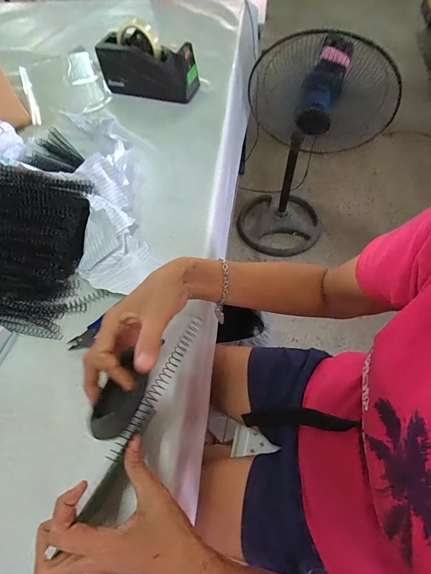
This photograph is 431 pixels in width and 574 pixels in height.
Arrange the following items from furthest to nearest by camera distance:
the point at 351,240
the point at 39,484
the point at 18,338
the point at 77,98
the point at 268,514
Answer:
the point at 351,240 > the point at 77,98 > the point at 268,514 > the point at 18,338 > the point at 39,484

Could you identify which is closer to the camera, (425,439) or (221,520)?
(425,439)

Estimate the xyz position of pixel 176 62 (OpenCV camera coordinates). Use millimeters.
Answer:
(-76, -441, 621)

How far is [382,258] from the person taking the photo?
310mm

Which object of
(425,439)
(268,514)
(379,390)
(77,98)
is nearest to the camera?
(425,439)

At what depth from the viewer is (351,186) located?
56.68 inches

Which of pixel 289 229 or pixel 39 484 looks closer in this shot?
pixel 39 484

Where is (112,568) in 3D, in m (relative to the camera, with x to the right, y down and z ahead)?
(-0.085, 0.232, 0.261)

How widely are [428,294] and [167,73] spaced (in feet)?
2.117

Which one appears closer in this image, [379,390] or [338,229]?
[379,390]

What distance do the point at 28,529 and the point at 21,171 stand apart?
1.486 ft

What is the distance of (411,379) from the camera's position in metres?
0.272

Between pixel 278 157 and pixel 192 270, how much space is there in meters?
1.412

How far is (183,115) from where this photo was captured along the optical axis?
66.2cm

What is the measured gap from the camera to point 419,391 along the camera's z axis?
10.39 inches

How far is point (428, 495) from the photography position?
0.805ft

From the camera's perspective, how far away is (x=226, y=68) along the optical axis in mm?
754

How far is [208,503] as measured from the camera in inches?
20.24

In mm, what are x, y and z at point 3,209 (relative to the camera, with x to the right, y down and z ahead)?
(-299, -109, 448)

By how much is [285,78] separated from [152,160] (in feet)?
1.499

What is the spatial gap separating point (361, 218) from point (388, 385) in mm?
1296

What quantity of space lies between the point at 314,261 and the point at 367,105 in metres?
0.659

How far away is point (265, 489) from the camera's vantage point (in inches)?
19.39
